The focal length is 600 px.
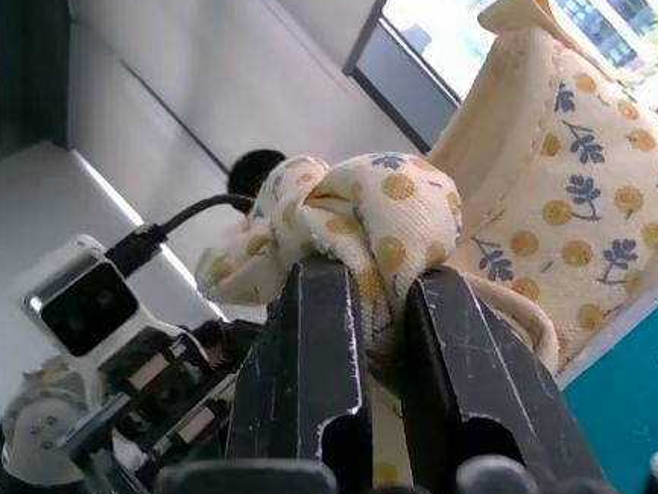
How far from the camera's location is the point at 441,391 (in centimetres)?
6.8

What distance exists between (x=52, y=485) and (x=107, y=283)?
167 mm

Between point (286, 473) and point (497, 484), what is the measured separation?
21mm

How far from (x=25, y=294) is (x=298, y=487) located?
0.815 ft

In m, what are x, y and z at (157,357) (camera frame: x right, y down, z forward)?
(-0.073, 0.047, 0.254)

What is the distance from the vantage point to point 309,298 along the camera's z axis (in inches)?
3.09

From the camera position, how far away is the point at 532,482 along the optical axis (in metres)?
0.06

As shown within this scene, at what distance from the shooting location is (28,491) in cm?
34.8

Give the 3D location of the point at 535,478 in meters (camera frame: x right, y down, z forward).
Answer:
(0.023, 0.025, 0.065)

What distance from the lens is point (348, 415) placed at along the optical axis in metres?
0.06

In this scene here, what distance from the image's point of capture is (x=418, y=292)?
0.08 metres

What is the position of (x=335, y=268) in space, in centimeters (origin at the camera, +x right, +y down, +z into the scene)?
(0.1, 0.3, 8.6)

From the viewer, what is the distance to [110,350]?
25.4cm

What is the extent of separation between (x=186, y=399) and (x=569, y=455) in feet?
0.67

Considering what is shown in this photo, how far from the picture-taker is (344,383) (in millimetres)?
66

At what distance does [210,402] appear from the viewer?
250 millimetres
